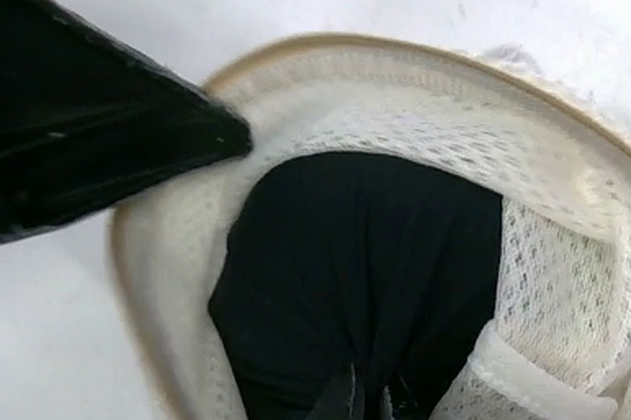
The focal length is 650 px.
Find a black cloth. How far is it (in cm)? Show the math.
Pixel: (365, 259)
Endpoints: (214, 321), (500, 252)
Size in pixels = √((500 - 214)² + (321 - 252)²) = 294 px
Real size ≈ 8.4 cm
Distance = focal length · real size / size in pixels = 650 · 8.4 / 294 = 18.6 cm
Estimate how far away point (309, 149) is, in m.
0.194
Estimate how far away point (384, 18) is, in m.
0.268
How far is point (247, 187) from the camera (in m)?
0.205
